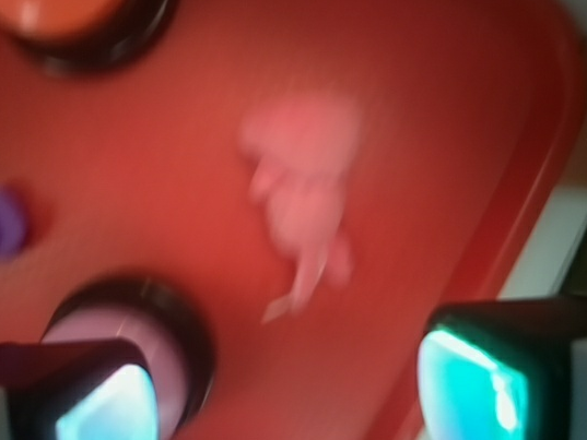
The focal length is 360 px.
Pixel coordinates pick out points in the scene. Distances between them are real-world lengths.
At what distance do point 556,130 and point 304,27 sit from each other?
0.424ft

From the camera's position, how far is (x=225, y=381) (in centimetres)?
18.4

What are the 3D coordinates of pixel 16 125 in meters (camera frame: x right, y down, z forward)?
(-0.133, -0.046, 0.165)

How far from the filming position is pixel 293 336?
0.183 m

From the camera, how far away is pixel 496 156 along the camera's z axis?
177 millimetres

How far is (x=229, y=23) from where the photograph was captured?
6.50 inches

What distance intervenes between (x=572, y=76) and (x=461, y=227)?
89mm

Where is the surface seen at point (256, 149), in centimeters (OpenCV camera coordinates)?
(-1.7, -3.3, 16.7)

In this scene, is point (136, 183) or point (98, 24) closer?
point (98, 24)

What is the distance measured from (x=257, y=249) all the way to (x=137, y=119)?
84mm

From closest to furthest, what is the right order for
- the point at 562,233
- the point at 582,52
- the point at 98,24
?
1. the point at 98,24
2. the point at 582,52
3. the point at 562,233

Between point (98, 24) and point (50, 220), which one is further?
point (50, 220)

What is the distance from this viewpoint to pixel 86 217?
0.172 metres

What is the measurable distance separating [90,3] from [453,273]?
0.200 meters

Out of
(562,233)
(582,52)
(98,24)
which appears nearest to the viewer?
(98,24)

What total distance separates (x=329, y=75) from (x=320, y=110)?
0.058 feet

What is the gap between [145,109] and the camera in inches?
6.58

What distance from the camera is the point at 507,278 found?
0.607ft

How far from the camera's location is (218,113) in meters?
0.169

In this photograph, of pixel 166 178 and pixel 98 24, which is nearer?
pixel 98 24

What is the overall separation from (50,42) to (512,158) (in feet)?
0.707

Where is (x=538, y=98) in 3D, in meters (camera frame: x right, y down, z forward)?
(0.122, -0.061, 0.173)

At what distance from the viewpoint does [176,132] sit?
0.169 metres
